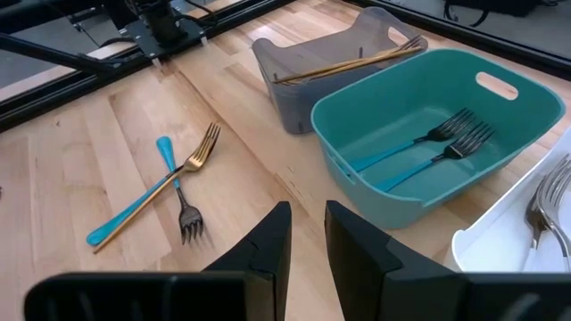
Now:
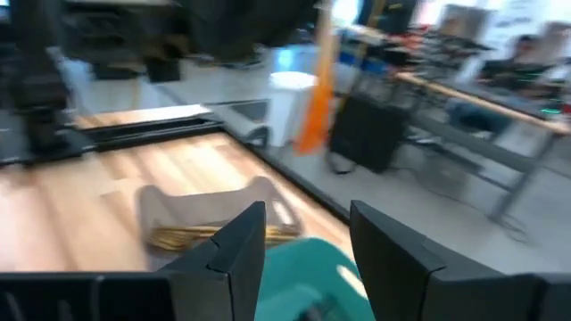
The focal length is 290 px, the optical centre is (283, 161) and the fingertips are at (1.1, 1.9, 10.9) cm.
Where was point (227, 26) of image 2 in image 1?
out of view
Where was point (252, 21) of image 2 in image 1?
out of view
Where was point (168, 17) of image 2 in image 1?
out of view
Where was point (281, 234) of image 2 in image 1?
[401, 51]
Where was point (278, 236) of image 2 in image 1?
[398, 53]
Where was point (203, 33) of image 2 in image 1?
out of view
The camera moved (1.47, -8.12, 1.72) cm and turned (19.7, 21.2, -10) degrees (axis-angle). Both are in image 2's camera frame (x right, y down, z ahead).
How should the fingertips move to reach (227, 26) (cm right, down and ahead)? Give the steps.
In image 1: out of view, so can't triangulate
Depth by eye ≈ 15.6 cm
Right of the camera ≈ -3.1 cm
Down from the camera ≈ -7.4 cm
Offset = (right, down, depth) - fingertips = (-3.1, -7.4, 15.6) - (1.1, 1.9, 10.9) = (-4.2, -9.3, 4.7) cm
Between the fingers? no
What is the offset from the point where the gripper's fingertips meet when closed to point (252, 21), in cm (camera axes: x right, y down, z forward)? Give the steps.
In image 1: out of view, so can't triangulate
Depth by eye ≈ 14.8 cm
Right of the camera = (x - centre x) * depth / focal length = (252 - 283) * 14.8 / 290 = -1.6 cm
Down from the camera = (y - centre y) * depth / focal length = (21 - 161) * 14.8 / 290 = -7.1 cm
Offset = (right, down, depth) - fingertips = (-1.6, -7.1, 14.8) - (1.1, 1.9, 10.9) = (-2.7, -9.0, 3.9) cm
Between the fingers? no
